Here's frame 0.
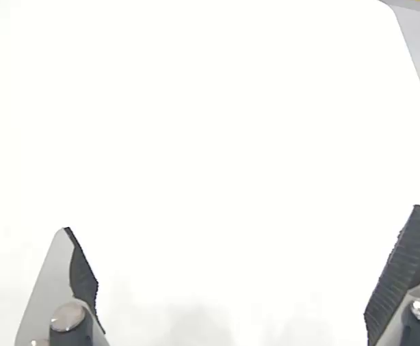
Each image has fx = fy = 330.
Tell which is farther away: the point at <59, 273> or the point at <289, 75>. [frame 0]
The point at <289, 75>.

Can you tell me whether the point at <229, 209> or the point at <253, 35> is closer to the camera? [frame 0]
The point at <229, 209>.

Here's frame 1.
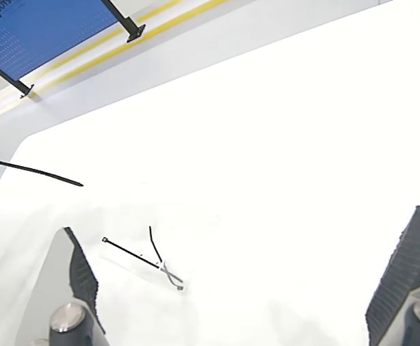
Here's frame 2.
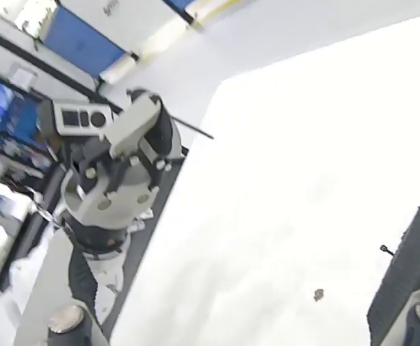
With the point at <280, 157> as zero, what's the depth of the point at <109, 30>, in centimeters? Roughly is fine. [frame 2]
296cm.

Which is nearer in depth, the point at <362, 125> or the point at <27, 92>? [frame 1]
The point at <362, 125>.

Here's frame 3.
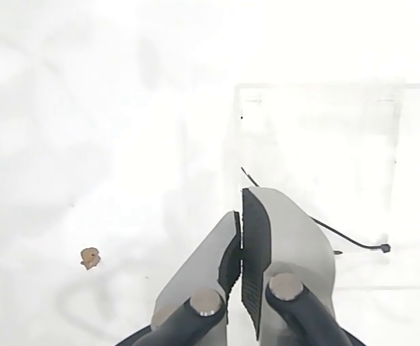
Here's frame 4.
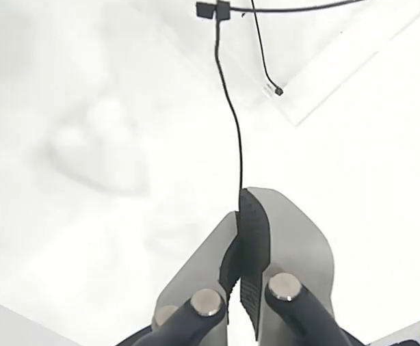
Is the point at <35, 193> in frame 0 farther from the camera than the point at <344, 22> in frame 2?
No.

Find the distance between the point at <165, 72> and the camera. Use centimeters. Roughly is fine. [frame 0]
30cm.

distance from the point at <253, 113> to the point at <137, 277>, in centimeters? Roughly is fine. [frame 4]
18cm.

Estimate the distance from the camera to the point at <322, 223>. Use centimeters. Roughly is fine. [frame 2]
36cm.

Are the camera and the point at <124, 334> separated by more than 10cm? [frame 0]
Yes.

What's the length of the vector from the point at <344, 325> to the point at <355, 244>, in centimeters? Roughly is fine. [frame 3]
5cm.

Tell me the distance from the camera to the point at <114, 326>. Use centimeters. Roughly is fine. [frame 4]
33cm.

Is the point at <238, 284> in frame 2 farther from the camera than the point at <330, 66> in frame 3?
Yes.

